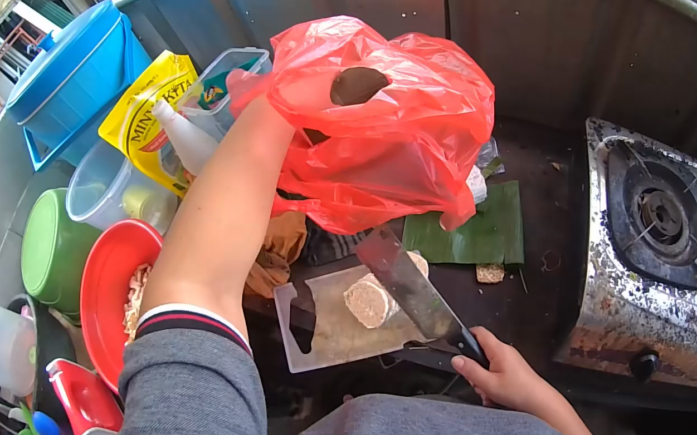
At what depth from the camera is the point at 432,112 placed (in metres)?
0.26

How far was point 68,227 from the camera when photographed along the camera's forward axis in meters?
0.58

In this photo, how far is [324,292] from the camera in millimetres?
526

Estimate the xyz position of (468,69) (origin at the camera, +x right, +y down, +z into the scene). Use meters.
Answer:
(0.137, -0.172, 0.351)

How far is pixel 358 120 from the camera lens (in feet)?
0.81

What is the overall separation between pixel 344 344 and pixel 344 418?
0.734 feet

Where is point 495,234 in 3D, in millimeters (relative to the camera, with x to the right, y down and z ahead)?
(227, 24, 496)

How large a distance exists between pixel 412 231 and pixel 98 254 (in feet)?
2.07

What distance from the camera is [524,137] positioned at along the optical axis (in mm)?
590

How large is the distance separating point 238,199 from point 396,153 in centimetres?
20.5

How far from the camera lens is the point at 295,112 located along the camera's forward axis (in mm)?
240

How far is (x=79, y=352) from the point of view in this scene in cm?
65.6

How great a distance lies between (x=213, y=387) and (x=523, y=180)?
572mm

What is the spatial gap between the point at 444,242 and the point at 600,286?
25.0 centimetres

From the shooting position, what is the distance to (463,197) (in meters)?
0.31

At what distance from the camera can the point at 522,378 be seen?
29.8 centimetres

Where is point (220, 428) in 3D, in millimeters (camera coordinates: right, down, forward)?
(-74, 119, 158)

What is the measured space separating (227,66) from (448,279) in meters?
0.55
